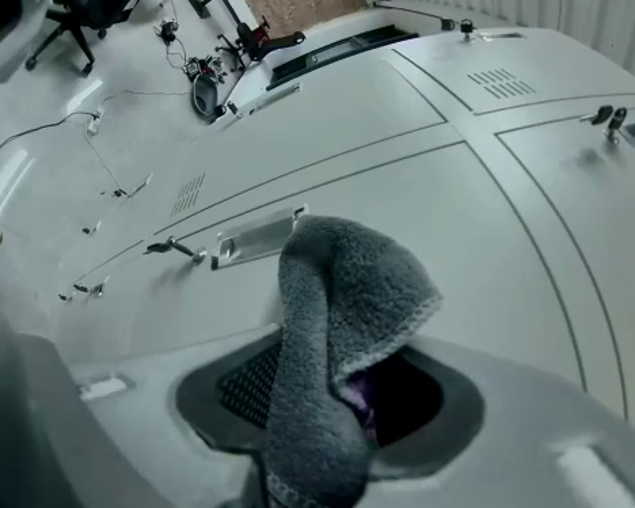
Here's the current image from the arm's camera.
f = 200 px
Identify the one closer to the camera: the cloth or the spot at 159,116.
the cloth

Please verify whether the lens is less than 0.4 meters from the door handle near 257,234. (Y/N)
Y

